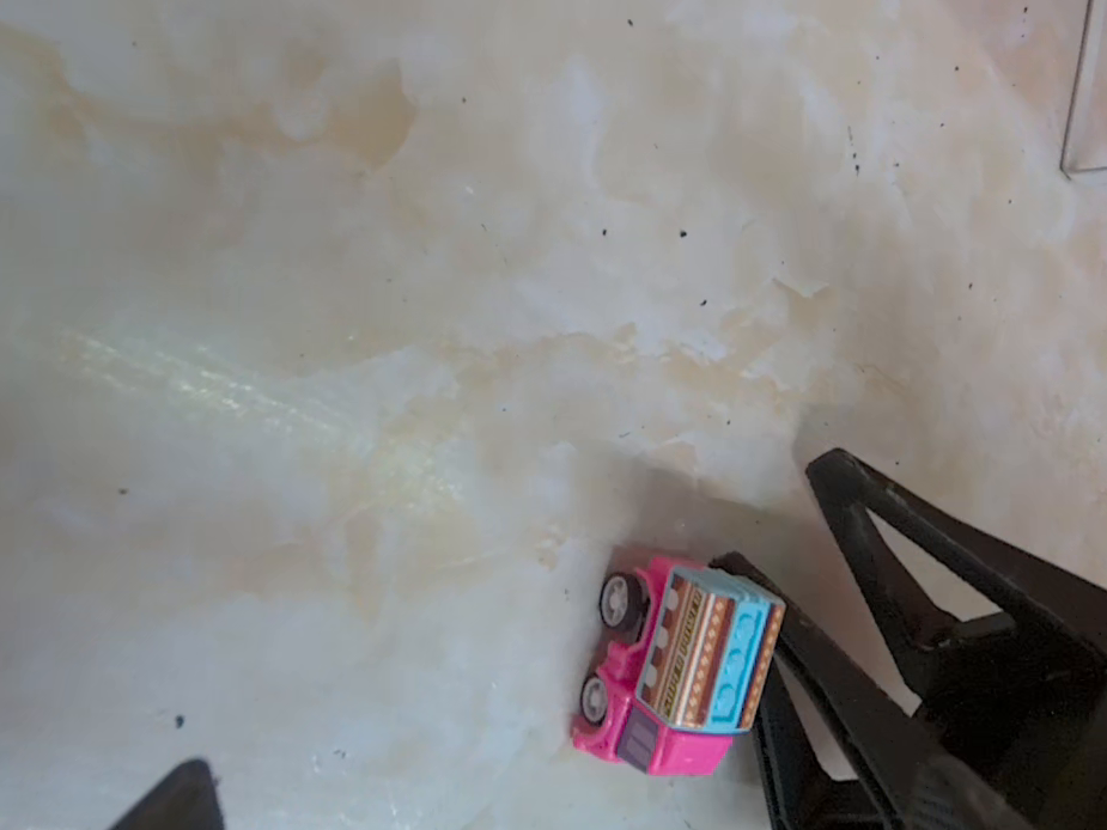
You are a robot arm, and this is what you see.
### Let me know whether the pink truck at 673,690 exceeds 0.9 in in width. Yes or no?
yes

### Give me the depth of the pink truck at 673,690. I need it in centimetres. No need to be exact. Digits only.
18

